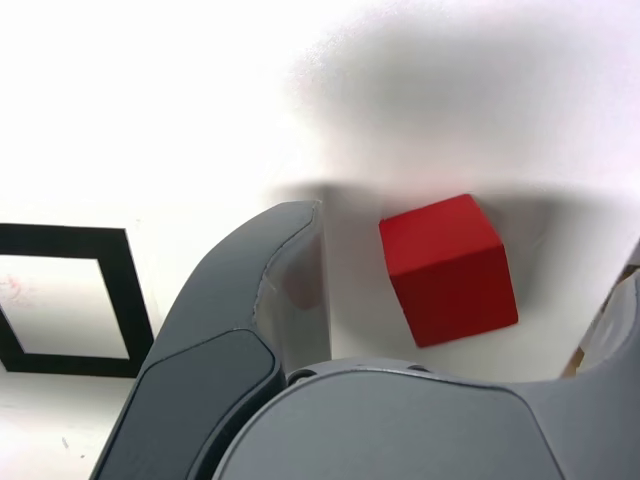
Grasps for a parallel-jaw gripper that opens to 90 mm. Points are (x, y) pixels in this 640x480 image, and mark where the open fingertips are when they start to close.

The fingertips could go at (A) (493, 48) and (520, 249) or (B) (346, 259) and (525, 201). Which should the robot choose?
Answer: B

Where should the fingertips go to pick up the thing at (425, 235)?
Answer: [[369, 276], [513, 232]]

